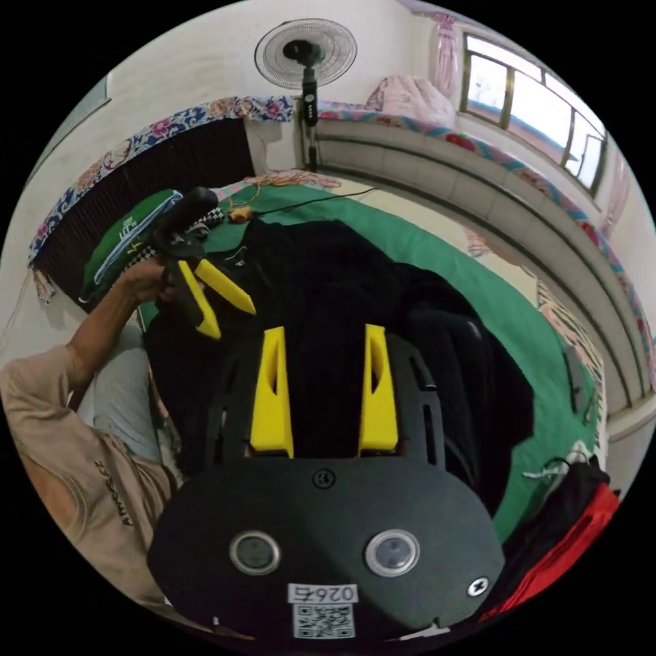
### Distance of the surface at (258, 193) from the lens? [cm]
84.2

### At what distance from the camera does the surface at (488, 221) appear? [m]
0.898

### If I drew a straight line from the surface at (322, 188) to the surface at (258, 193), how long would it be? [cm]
34.5

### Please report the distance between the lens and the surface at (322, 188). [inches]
33.1

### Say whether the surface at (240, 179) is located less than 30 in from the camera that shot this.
No.

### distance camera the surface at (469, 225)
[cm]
99.0

